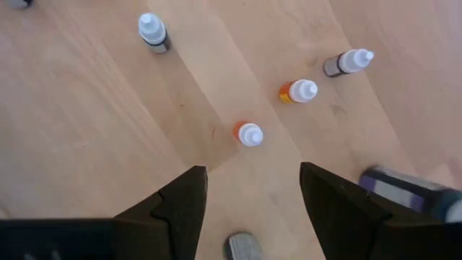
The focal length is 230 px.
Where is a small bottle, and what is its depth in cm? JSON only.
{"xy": [347, 63], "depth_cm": 18.4}
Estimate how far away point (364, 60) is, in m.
0.174
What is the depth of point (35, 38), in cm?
18.7
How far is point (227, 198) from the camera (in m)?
0.218
